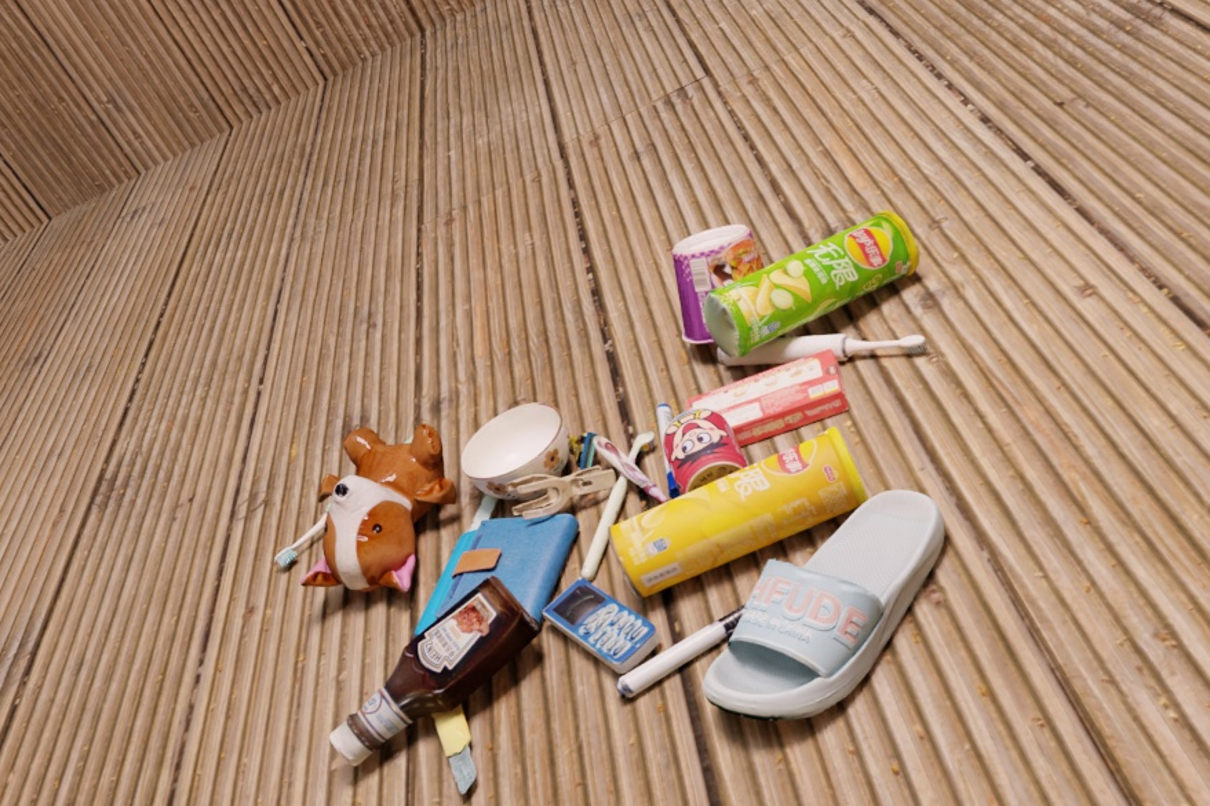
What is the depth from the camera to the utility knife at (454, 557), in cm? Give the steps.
Edge pixels: (492, 496), (417, 634)
Real size across the view ≈ 15.3 cm
Apparent size = √((492 − 417)² + (634 − 496)²) = 157 px
Focal length ≈ 1260 px
Distance = focal length × real size ÷ apparent size = 1260 × 15.3 ÷ 157 = 122.8 cm
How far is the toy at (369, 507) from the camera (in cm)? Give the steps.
Edge pixels: (366, 426), (366, 592)
Real size across the view ≈ 16.7 cm
Apparent size = 592 − 426 = 166 px
Distance = focal length × real size ÷ apparent size = 1260 × 16.7 ÷ 166 = 126.8 cm
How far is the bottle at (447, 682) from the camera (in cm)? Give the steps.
Edge pixels: (339, 754), (518, 601)
Real size across the view ≈ 20.0 cm
Apparent size = √((518 − 339)² + (754 − 601)²) = 235 px
Distance = focal length × real size ÷ apparent size = 1260 × 20.0 ÷ 235 = 107.2 cm
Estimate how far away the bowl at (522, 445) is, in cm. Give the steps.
Edge pixels: (463, 473), (565, 428)
Real size across the view ≈ 11.3 cm
Apparent size = √((565 − 463)² + (473 − 428)²) = 111 px
Distance = focal length × real size ÷ apparent size = 1260 × 11.3 ÷ 111 = 128.3 cm
